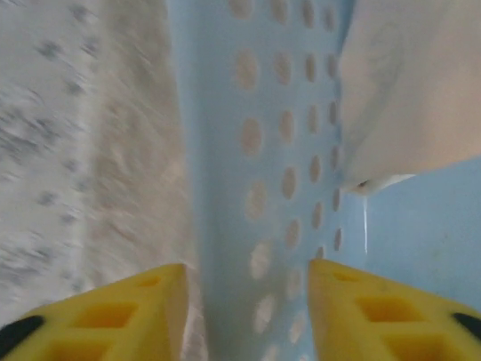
Input: Once the photo is flipped left to right, which side of the frame holds the t-shirt near 438,68, right or left?
Output: left
Input: Which way must the camera pan, right or left, for the t-shirt near 438,68 to leave the frame without ever passing the middle?
Output: left
